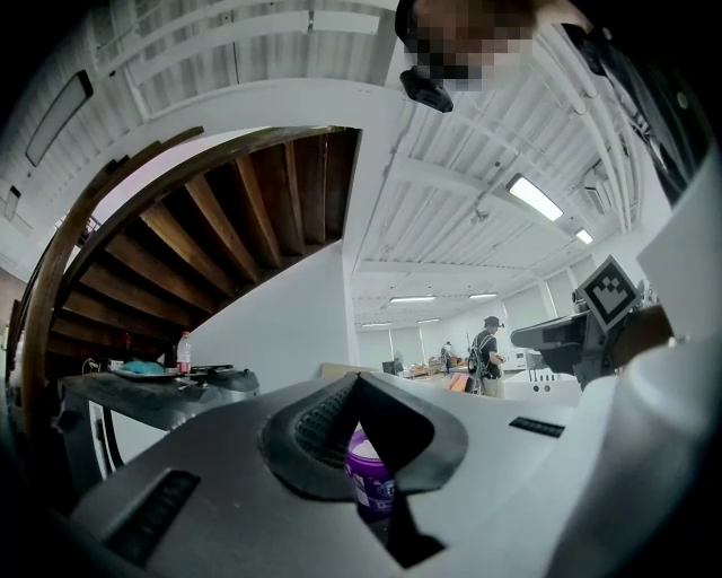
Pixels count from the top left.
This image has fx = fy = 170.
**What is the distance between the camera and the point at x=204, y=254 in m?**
0.98 m.

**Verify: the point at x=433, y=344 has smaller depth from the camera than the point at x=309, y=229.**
No.

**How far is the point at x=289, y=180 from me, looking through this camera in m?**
0.93 m.

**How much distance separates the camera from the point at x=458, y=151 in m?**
1.08 m.

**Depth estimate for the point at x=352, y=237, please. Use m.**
1.76 m.

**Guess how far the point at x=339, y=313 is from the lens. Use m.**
1.74 m.

